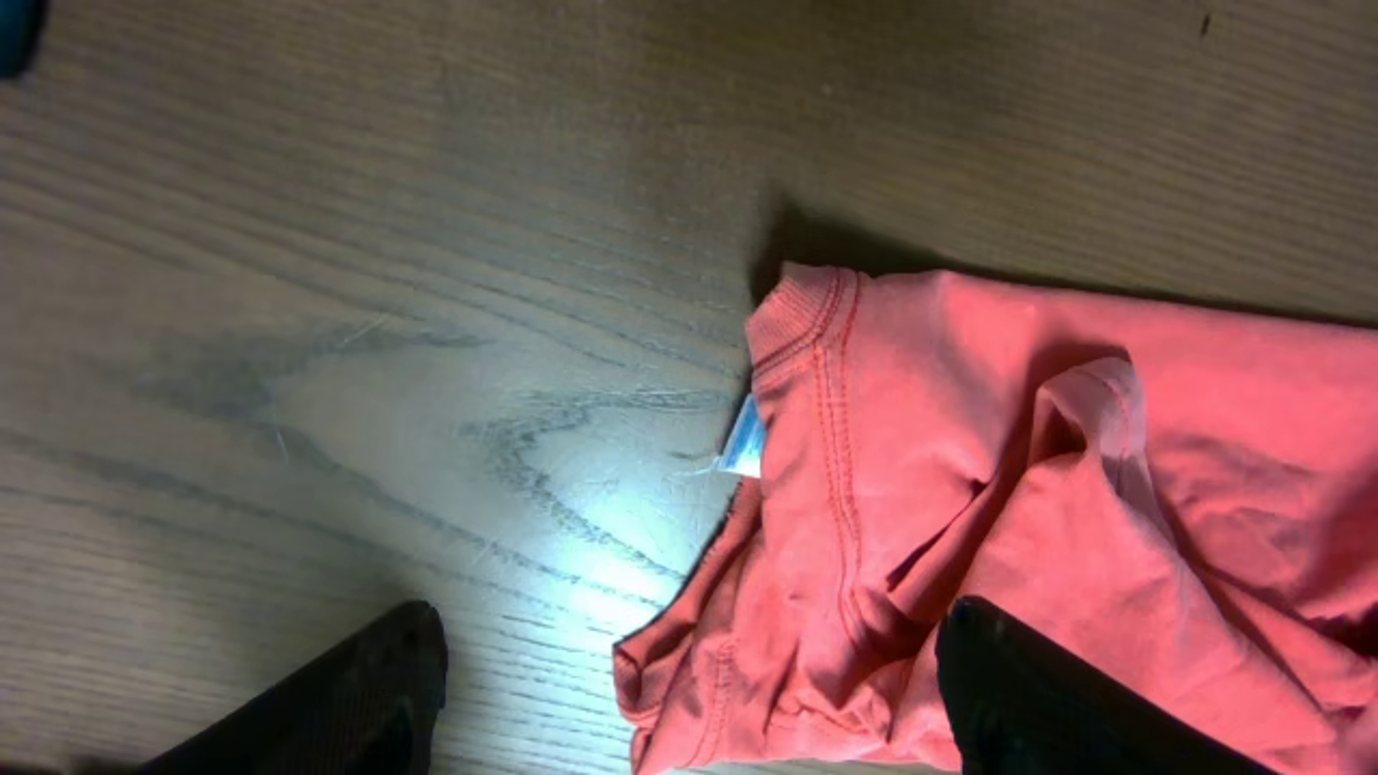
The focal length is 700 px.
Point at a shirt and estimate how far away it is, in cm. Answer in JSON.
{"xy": [1077, 474], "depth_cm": 19.1}
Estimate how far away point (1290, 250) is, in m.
0.23
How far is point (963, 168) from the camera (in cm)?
21.5
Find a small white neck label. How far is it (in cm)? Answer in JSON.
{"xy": [741, 440], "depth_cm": 23.4}
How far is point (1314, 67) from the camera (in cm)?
21.2
